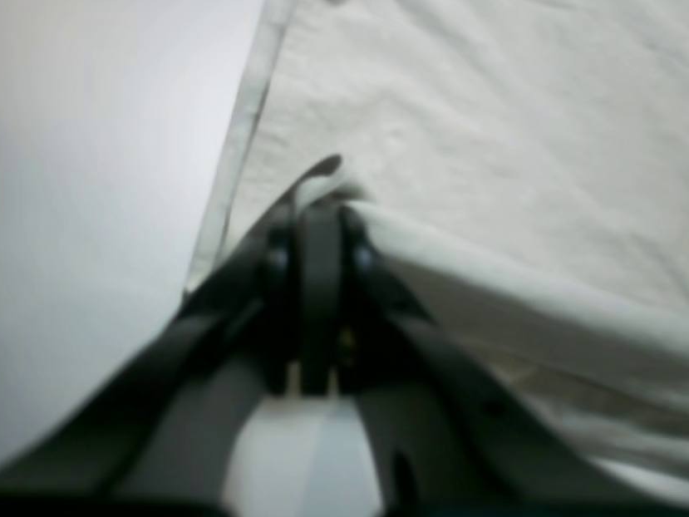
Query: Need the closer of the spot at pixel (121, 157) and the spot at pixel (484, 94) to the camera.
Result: spot at pixel (121, 157)
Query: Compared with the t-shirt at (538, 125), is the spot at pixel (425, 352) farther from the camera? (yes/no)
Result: no
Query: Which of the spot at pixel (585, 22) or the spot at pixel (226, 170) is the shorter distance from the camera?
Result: spot at pixel (226, 170)
